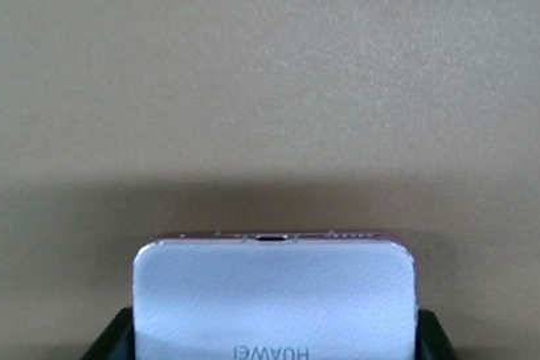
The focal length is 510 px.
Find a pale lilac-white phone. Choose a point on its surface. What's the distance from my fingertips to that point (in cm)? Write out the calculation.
Where the fingertips would meet: at (277, 326), depth: about 16.4 cm
Pale lilac-white phone: at (274, 338), depth: about 12.9 cm
Forward = object depth - fingertip depth = 12.9 - 16.4 = -3.5 cm
Right of the fingertips: about 0.1 cm
Down from the fingertips: about -1.0 cm
Straight-line distance = sqrt(forward^2 + right^2 + down^2) = sqrt((-3.5)^2 + 0.1^2 + (-1.0)^2) = 3.6 cm
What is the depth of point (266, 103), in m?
0.145
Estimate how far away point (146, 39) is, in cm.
14.5
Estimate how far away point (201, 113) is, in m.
0.145
